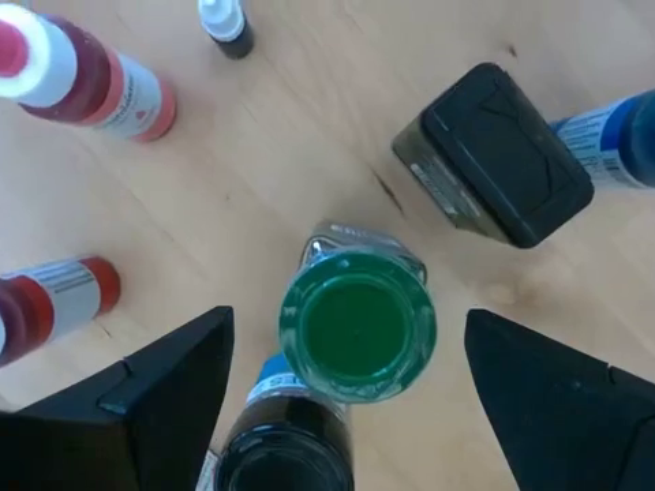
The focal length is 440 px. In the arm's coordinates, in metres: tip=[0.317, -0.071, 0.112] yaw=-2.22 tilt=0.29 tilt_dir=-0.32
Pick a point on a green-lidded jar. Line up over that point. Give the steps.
Green-lidded jar: at (359, 315)
Where the gripper would land: (348, 314)
Gap right in the picture ≈ 0.004 m
Gap up in the picture ≈ -0.001 m
Picture right, in the arm's axes = (cos(yaw), sin(yaw)) = (cos(-2.22), sin(-2.22)) = (-0.605, -0.797)
Picture up, in the arm's axes = (-sin(yaw), cos(yaw)) = (0.797, -0.605)
Move = gap right * picture right + gap up * picture up = 0.004 * (-0.605, -0.797) + (-0.001) * (0.797, -0.605) = (-0.003, -0.003) m
Goal = tip + move = (0.317, -0.071) + (-0.003, -0.003) = (0.314, -0.074) m
Distance to move = sqrt((-0.003)^2 + (-0.003)^2) = 0.004 m
Lined up before the move (within 0.02 m)? 0.004 < 0.02, so yes
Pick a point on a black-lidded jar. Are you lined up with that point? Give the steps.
Black-lidded jar: at (285, 454)
Where the gripper would land: (348, 314)
Gap right in the picture ≈ -0.019 m
Gap up in the picture ≈ -0.045 m
Picture right, in the arm's axes = (cos(yaw), sin(yaw)) = (cos(-2.22), sin(-2.22)) = (-0.605, -0.797)
Picture up, in the arm's axes = (-sin(yaw), cos(yaw)) = (0.797, -0.605)
Move = gap right * picture right + gap up * picture up = -0.019 * (-0.605, -0.797) + (-0.045) * (0.797, -0.605) = (-0.024, 0.042) m
Goal = tip + move = (0.317, -0.071) + (-0.024, 0.042) = (0.293, -0.029) m
Distance to move = sqrt((-0.024)^2 + 0.042^2) = 0.048 m
Lined up (within 0.02 m)? 0.048 >= 0.02, so no
